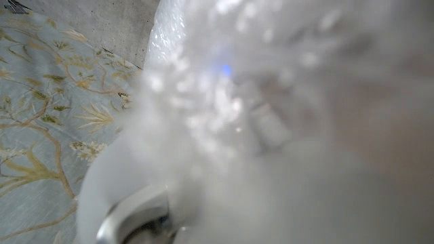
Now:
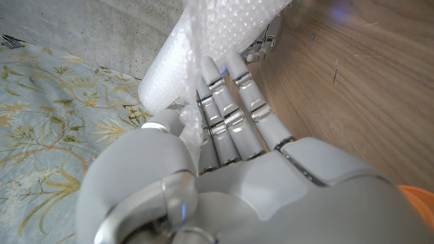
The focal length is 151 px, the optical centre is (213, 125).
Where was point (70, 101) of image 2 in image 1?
[61, 78]
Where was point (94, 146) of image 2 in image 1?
[76, 131]
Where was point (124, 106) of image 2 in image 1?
[119, 94]
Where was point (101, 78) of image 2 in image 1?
[101, 61]
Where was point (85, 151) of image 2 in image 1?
[64, 135]
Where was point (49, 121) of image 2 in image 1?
[32, 96]
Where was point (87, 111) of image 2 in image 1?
[78, 92]
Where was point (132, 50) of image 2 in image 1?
[140, 38]
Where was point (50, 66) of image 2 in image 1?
[50, 39]
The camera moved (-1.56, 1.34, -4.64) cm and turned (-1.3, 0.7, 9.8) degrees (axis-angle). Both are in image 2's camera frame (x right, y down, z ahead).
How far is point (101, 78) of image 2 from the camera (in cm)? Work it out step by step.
Match in image 1: (101, 61)
Lens distortion: small, but non-square pixels can throw off triangulation
Depth by eye ~ 67.0 cm
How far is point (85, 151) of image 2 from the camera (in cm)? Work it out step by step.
Match in image 1: (64, 135)
Lens distortion: small
Without the rotation = (64, 135) rotated by (1.3, -0.7, -9.8) degrees = (64, 157)
Shift in x = 64 - 85 = -21 px
Pixels from centre = 64 - 213 = -149 px
Depth = (focal length * move right - pixels from centre * move ahead) / shift = (151 * (-1.56) - (-149) * (-4.64)) / (-21) = (-235.56 - 691.36) / (-21) = -926.92 / (-21) = 44.1 cm
